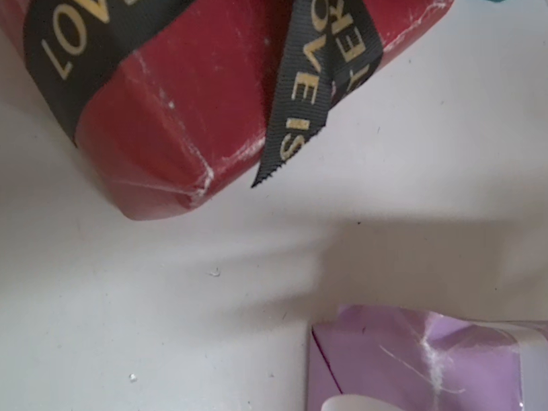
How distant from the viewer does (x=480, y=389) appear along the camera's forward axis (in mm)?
162

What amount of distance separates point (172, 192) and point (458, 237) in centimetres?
20.6

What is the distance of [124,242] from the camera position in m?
0.181

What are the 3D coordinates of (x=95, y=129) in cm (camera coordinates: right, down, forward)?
(-5.0, -1.9, 12.9)

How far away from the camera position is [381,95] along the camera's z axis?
253mm

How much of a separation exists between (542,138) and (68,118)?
321mm

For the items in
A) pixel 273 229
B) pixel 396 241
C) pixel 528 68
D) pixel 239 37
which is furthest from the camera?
pixel 528 68

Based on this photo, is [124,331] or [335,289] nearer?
[124,331]

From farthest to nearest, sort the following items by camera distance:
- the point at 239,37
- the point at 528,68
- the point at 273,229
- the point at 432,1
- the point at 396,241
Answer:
1. the point at 528,68
2. the point at 396,241
3. the point at 273,229
4. the point at 432,1
5. the point at 239,37

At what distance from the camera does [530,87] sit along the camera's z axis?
1.067 ft

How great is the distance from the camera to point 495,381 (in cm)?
16.5

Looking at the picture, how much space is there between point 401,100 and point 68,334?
204mm

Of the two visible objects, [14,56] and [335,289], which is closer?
[14,56]

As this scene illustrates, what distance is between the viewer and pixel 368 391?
175 mm

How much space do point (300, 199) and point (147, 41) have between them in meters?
0.122

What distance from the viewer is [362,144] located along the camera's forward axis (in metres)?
0.244

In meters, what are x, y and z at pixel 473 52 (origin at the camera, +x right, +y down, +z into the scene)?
(0.129, -0.091, 0.296)

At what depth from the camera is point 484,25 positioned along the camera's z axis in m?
0.304

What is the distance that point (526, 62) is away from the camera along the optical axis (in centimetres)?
32.5

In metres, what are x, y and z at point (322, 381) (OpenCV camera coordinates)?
(0.023, 0.077, 0.202)

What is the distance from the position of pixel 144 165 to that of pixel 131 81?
21 mm

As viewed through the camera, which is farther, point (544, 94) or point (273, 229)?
point (544, 94)
